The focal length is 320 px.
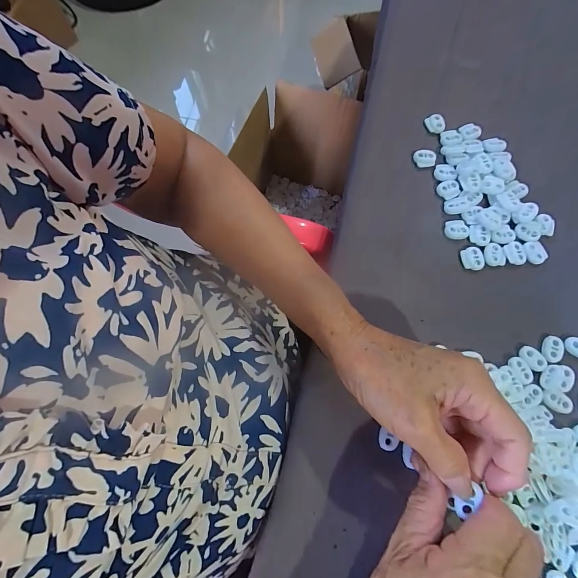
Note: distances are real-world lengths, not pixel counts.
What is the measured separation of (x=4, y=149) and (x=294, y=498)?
0.276 metres

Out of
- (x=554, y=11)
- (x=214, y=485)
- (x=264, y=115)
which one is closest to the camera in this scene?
(x=214, y=485)

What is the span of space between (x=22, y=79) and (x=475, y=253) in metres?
0.339

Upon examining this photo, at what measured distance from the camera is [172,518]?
0.198 metres

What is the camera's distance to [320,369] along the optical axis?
10.39 inches

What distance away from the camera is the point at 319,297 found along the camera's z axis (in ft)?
0.724

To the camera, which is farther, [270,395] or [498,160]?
[498,160]

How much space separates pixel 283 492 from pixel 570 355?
264mm

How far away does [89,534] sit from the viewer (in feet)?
0.484

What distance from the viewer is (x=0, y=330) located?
0.403 ft

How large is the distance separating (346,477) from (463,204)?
0.878 ft

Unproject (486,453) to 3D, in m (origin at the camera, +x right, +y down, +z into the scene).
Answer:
(0.123, 0.102, 0.201)

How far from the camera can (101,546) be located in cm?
14.8

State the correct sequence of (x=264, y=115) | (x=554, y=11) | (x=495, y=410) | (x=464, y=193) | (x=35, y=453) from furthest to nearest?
(x=264, y=115), (x=554, y=11), (x=464, y=193), (x=495, y=410), (x=35, y=453)

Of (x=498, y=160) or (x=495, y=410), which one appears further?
(x=498, y=160)

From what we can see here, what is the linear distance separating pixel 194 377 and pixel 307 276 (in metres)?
0.103

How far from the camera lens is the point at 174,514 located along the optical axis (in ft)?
0.648

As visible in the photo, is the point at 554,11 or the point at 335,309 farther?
the point at 554,11

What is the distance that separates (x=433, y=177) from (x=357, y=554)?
0.335 m

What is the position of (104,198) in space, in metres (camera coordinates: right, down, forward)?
(-0.124, -0.061, 0.217)

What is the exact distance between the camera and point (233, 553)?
0.802 feet

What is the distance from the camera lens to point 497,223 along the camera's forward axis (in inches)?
12.01

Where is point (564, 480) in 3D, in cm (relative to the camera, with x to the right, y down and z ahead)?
(19.7, 13.7, 23.1)
